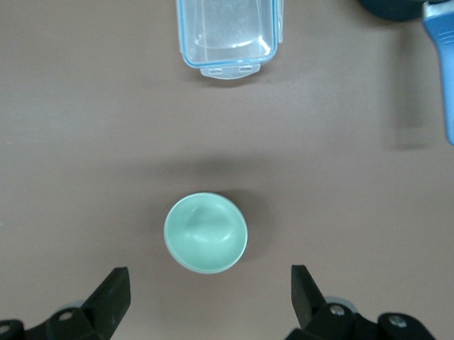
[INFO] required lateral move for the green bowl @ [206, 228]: left
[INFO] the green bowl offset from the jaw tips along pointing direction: 31.0 centimetres
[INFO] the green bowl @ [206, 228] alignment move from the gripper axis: left by 2.6 centimetres, down by 7.7 centimetres
